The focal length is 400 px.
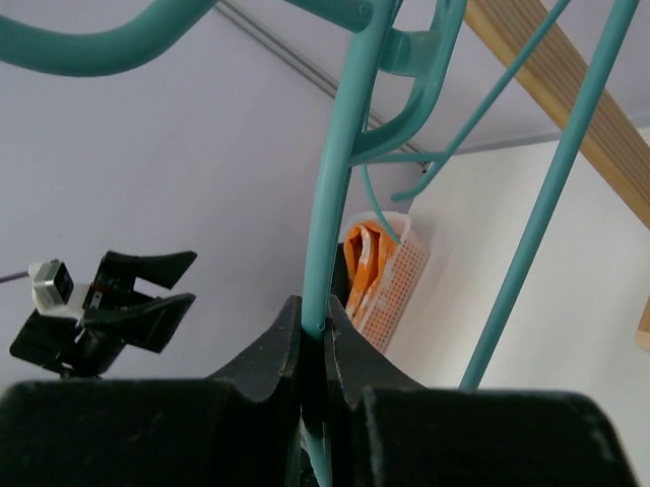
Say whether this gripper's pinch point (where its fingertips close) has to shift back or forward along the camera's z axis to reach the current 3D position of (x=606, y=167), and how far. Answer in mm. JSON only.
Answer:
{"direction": "forward", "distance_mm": 189}

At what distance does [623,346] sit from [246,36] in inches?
34.71

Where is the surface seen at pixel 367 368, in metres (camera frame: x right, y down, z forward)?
(0.009, 0.025, 0.081)

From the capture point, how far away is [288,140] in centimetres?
93.5

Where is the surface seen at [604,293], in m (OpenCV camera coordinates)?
(0.374, 0.062, 0.525)

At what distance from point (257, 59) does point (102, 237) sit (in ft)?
1.659

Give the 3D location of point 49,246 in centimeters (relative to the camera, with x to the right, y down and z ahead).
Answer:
(-52.7, -0.2, 75.2)

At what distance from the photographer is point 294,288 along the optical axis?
982 millimetres

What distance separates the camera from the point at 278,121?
0.919 m

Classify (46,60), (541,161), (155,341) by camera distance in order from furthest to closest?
(541,161), (155,341), (46,60)

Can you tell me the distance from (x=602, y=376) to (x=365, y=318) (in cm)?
37.8

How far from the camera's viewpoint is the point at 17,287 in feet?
2.412

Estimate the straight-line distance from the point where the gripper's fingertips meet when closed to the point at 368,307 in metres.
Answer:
0.610

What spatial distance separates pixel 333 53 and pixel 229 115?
26.1 cm

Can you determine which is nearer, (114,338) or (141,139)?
(114,338)

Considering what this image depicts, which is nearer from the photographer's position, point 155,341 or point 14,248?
point 155,341

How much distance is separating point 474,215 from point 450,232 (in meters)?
0.063

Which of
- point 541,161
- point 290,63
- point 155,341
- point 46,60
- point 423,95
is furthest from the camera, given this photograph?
point 290,63

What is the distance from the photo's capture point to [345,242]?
747 millimetres

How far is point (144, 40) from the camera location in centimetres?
8.0

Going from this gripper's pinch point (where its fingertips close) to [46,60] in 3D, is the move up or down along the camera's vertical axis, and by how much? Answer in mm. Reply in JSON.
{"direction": "up", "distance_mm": 55}

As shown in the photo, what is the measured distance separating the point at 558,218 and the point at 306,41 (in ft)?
2.006

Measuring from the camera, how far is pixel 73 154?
753 mm

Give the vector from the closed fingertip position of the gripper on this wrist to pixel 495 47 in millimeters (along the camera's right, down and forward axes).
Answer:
(123, -160, 127)

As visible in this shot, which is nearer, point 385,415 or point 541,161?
point 385,415

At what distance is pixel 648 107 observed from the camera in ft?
1.937

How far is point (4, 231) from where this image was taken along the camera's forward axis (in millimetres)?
720
